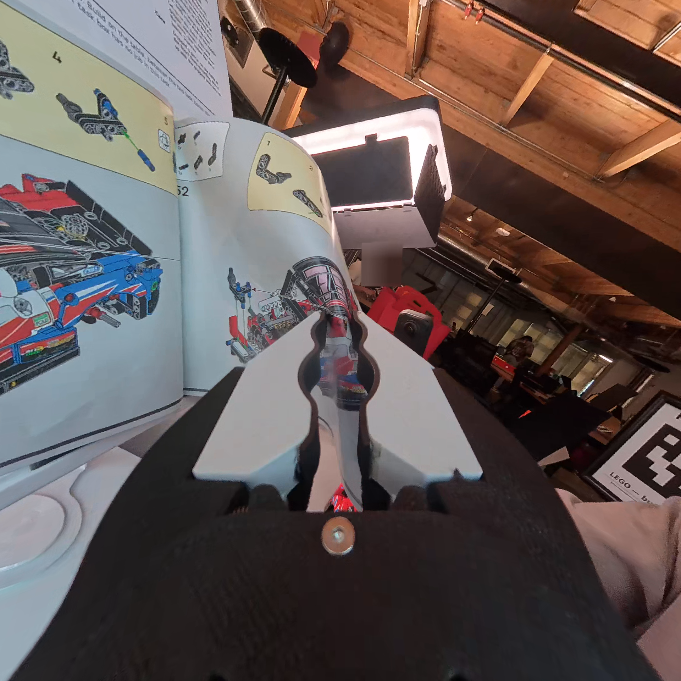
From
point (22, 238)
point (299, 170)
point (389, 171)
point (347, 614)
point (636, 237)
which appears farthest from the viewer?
point (636, 237)

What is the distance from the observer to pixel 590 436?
3.14 metres

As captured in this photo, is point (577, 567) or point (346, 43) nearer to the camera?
point (577, 567)

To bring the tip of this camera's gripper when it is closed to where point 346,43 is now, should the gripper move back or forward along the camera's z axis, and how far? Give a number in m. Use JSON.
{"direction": "forward", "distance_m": 3.207}

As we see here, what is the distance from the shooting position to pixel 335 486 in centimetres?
47.2

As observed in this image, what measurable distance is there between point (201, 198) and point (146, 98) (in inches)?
2.09

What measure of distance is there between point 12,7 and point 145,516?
0.19 metres

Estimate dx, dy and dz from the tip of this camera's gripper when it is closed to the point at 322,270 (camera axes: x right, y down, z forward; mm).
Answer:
(-10, -24, 2)

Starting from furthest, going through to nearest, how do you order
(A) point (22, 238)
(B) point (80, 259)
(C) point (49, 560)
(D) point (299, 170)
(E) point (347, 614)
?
(C) point (49, 560) > (D) point (299, 170) > (B) point (80, 259) > (A) point (22, 238) > (E) point (347, 614)

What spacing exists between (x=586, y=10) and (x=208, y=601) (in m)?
3.32

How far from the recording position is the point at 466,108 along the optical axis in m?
3.36

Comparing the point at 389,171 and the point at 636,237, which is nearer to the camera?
the point at 389,171

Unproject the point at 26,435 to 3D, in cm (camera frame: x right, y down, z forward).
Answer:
(-14.5, 4.4, 13.2)

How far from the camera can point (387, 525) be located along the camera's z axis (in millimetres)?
52

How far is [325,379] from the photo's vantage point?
162 mm

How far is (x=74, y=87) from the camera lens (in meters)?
0.13

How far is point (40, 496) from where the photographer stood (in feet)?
0.84

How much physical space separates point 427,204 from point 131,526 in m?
0.44

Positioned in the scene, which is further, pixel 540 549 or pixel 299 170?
pixel 299 170

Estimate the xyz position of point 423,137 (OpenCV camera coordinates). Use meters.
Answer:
(0.095, -0.234, 0.329)

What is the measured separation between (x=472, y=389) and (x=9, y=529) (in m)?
4.96

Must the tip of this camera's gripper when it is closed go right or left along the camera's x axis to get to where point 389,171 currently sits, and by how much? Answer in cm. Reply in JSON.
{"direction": "right", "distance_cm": 5.9}

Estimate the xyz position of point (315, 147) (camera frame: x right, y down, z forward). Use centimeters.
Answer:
(-3.3, -25.8, 38.2)

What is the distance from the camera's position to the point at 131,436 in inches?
7.06

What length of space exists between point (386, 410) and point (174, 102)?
0.907 ft

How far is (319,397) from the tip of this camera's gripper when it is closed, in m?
0.06

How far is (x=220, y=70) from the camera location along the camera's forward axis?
27.2cm
